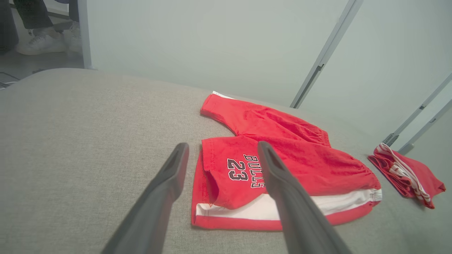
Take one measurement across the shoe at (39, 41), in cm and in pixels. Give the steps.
Real span: about 14.8 cm
Edge pixels: (39, 32), (41, 53)
Span in the image = sqrt((41 - 39)^2 + (53 - 32)^2) = 21 px
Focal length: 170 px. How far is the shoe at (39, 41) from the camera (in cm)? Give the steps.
Depth = focal length * real span / span in the image = 170 * 14.8 / 21 = 119.8 cm
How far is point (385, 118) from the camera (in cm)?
108.2
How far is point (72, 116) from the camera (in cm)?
25.9
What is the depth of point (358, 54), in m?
0.801
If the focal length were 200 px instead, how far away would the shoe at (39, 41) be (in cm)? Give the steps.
Depth = focal length * real span / span in the image = 200 * 14.8 / 21 = 141.0 cm
